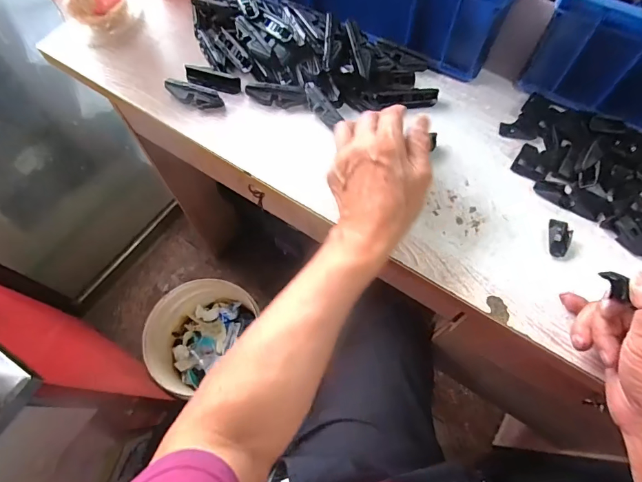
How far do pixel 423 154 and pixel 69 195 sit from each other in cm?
118.4

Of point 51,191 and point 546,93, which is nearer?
point 546,93

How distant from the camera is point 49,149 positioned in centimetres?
111.4

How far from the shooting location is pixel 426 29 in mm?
468

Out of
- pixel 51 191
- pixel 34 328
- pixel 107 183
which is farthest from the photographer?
pixel 107 183

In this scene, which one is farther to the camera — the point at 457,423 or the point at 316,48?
the point at 457,423

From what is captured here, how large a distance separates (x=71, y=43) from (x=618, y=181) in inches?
27.25

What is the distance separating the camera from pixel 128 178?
4.250 feet

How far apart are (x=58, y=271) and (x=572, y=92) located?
1329 millimetres

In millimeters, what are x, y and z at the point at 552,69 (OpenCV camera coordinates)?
(264, -195, 453)

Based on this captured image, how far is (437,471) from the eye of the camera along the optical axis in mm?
443

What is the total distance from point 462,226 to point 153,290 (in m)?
1.025

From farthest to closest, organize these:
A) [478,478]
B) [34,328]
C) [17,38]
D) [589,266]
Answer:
[17,38] > [34,328] > [478,478] > [589,266]

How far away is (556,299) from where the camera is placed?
37.8 centimetres

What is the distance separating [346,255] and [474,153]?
0.733 ft

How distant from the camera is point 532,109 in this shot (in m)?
0.473

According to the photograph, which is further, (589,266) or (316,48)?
(316,48)

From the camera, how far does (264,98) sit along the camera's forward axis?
0.482 meters

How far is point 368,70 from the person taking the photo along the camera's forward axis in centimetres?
46.0

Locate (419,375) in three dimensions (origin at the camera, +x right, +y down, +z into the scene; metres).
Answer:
(0.141, 0.192, 0.566)

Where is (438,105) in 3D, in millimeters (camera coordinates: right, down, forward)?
(143, -165, 485)

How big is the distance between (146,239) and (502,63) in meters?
1.041

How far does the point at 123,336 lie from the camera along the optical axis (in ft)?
3.703
